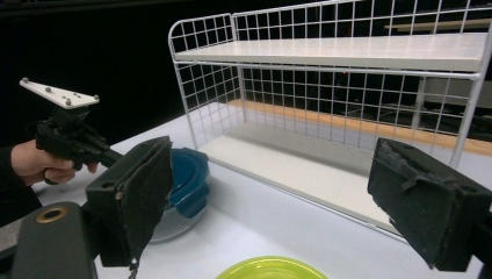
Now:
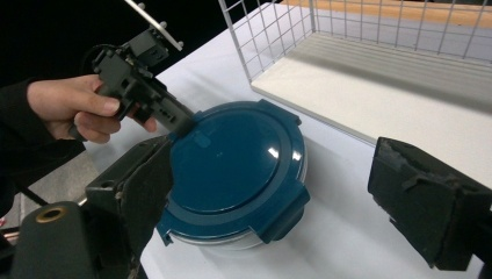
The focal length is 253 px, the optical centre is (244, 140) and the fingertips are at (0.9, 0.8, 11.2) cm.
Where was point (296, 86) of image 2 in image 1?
[229, 153]
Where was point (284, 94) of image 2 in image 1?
[220, 157]
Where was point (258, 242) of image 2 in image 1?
[176, 231]
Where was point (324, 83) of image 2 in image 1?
[249, 151]
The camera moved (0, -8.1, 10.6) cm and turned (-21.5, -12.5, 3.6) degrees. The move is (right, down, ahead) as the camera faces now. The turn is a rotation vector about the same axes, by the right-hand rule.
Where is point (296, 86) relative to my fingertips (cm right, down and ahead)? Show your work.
Same point in image 1: (229, 153)
Lens distortion: small
With the camera's turn undone = (229, 153) rotated by (21.5, 12.5, -3.6) degrees = (284, 53)
Parallax in y = 53 - 86 = -33 px
Pixels from centre = 53 - 140 = -87 px
Depth = (focal length * move down - pixels from centre * move ahead) / parallax = (253 * (-8.1) - (-87) * 10.6) / (-33) = (-2049.3 - (-922.2)) / (-33) = -1127.1 / (-33) = 34.2 cm
Right of the camera = (x - centre x) * depth / focal length = (296 - 244) * 34.2 / 253 = 7.0 cm
Down from the camera = (y - centre y) * depth / focal length = (86 - 140) * 34.2 / 253 = -7.3 cm
Offset = (right, down, depth) - fingertips = (7.0, -7.3, 34.2) - (0.9, 0.8, 11.2) = (6.1, -8.1, 23.0) cm
Would the fingertips close on that exact spot? no
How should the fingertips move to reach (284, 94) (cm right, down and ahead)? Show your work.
Same point in image 1: (220, 157)
Lens distortion: small
With the camera's turn undone = (220, 157) rotated by (21.5, 12.5, -3.6) degrees = (274, 59)
Parallax in y = 59 - 94 = -35 px
Pixels from centre = 59 - 140 = -81 px
Depth = (focal length * move down - pixels from centre * move ahead) / parallax = (253 * (-8.1) - (-81) * 10.6) / (-35) = (-2049.3 - (-858.6)) / (-35) = -1190.7 / (-35) = 34.0 cm
Right of the camera = (x - centre x) * depth / focal length = (284 - 244) * 34.0 / 253 = 5.4 cm
Down from the camera = (y - centre y) * depth / focal length = (94 - 140) * 34.0 / 253 = -6.2 cm
Offset = (right, down, depth) - fingertips = (5.4, -6.2, 34.0) - (0.9, 0.8, 11.2) = (4.5, -7.0, 22.8) cm
Would the fingertips close on that exact spot? no
